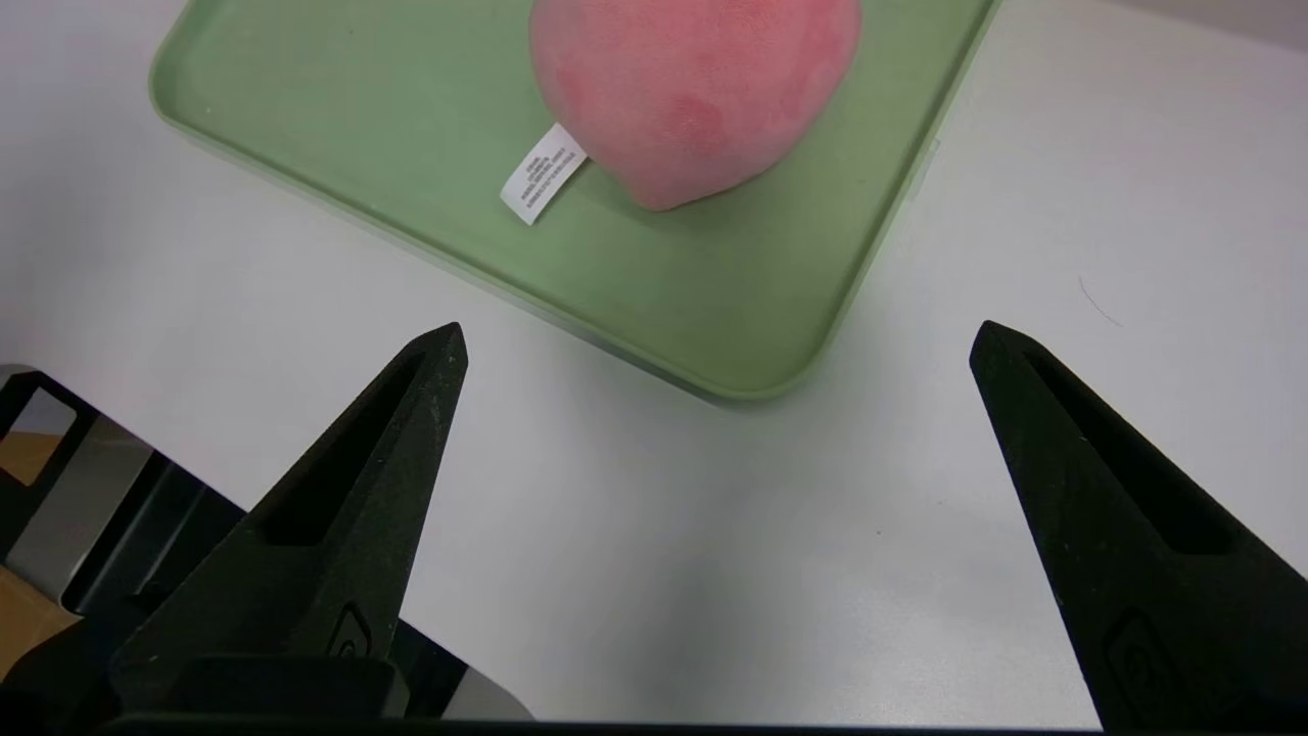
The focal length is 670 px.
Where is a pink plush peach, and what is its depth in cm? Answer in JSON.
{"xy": [696, 81], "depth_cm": 22.4}
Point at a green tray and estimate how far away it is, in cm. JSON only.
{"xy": [359, 134], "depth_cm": 32.8}
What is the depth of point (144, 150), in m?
0.354
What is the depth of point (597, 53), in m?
0.231
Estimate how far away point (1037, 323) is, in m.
0.257
